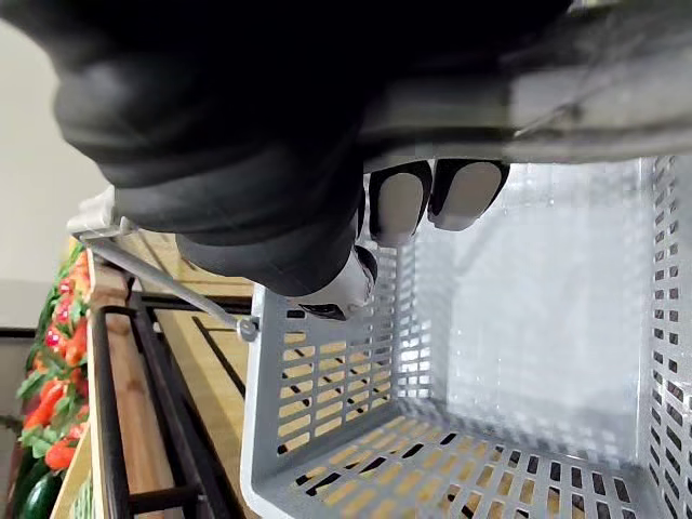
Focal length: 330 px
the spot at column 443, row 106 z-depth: 0.063 m
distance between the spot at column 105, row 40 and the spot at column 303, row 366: 0.271 m
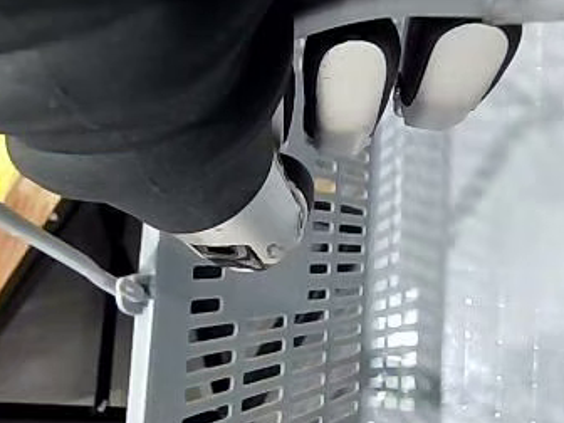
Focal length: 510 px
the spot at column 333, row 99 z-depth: 0.105 m
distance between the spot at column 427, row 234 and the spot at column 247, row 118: 0.299 m
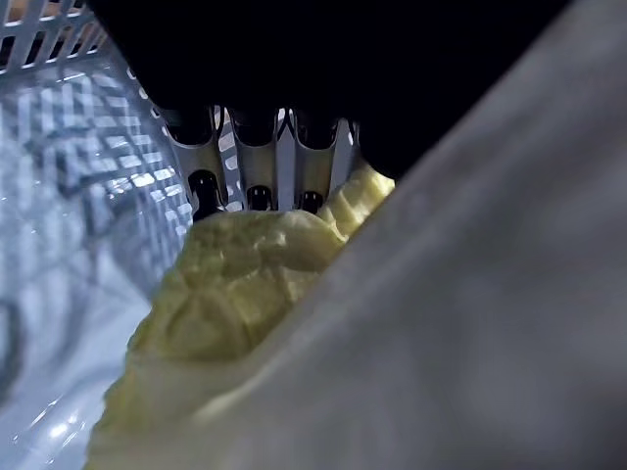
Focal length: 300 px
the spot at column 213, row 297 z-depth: 0.065 m
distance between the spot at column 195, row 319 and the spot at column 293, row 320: 0.021 m
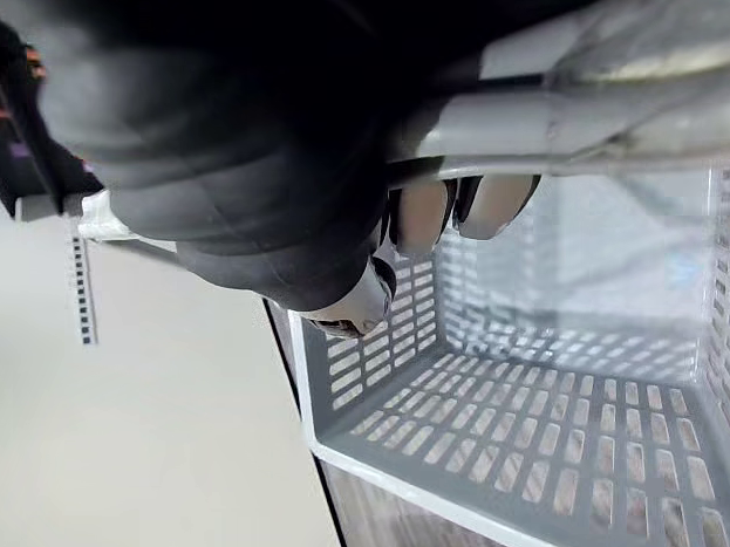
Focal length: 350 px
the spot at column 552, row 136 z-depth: 0.062 m
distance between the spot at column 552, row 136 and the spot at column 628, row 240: 0.276 m
